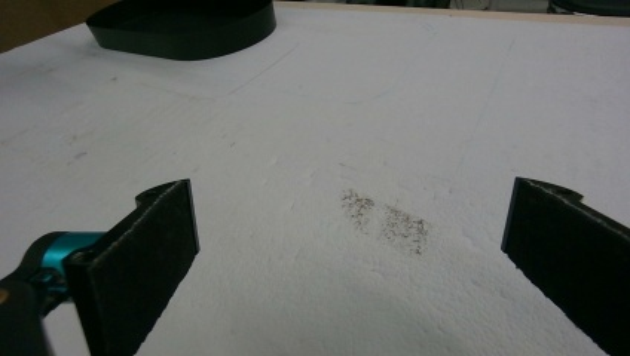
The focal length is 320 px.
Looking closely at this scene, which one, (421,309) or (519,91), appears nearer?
(421,309)

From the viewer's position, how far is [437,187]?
0.179 m

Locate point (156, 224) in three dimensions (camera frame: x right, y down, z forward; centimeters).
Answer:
(-3.7, 1.1, 7.5)

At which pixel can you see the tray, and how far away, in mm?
(183,24), 466 mm

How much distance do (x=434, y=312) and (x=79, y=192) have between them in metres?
0.231

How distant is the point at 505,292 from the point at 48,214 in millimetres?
263

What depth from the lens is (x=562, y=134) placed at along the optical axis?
0.196 meters

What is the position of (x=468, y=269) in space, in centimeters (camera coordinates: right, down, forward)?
(6.8, 4.1, 14.2)

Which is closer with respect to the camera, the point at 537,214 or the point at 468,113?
the point at 537,214

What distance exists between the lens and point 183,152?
0.776 feet

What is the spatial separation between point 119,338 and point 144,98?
0.981 feet

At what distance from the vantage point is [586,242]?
0.066m

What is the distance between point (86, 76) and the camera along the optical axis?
37.5 centimetres

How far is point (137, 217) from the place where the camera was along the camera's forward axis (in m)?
0.070

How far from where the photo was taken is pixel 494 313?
0.127 meters

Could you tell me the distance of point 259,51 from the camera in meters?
0.357

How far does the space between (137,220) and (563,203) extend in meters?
0.093

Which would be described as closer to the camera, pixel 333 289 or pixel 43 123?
pixel 333 289
